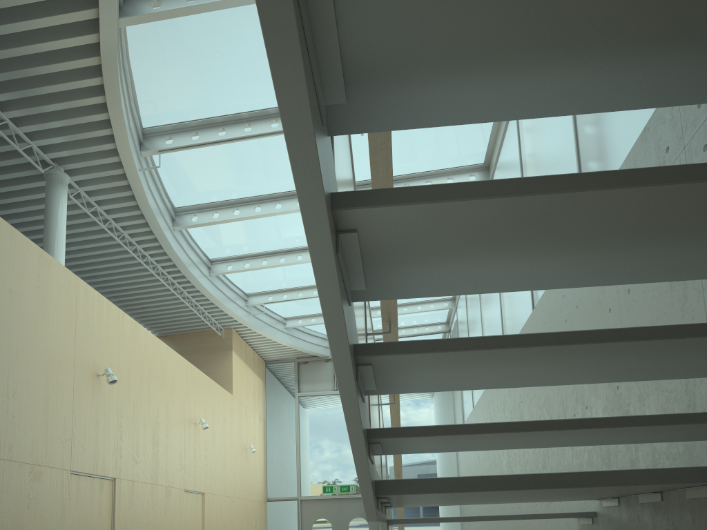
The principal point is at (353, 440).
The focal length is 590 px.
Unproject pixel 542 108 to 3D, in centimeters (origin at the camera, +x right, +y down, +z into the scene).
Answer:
(36, -63, 111)

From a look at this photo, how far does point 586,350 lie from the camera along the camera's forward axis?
5.31 ft

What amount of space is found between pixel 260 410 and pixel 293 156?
13455mm

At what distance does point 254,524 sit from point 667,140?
11420mm

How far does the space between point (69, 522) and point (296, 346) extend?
8.55 metres

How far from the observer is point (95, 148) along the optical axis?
6.03 meters

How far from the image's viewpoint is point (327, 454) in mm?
14576

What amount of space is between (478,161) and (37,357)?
19.7ft

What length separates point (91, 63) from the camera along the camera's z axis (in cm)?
493

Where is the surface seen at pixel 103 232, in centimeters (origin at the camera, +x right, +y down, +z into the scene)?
(-331, -276, 776)

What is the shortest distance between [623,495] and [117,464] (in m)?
5.52

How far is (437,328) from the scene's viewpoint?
14.8 m

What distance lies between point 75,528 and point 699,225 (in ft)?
20.0

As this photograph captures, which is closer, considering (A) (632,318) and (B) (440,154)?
(A) (632,318)

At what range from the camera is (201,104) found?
6.25 metres

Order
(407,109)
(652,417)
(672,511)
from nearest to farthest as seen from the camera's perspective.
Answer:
(407,109)
(652,417)
(672,511)

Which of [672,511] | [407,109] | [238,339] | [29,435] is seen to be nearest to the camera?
[407,109]

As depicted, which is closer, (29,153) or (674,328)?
(674,328)

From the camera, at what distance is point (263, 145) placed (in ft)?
23.2

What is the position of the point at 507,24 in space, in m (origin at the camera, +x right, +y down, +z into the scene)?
(0.24, -0.65, 0.92)

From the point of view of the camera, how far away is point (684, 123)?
2.74 metres

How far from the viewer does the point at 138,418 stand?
7.50m

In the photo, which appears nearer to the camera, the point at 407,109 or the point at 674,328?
the point at 407,109
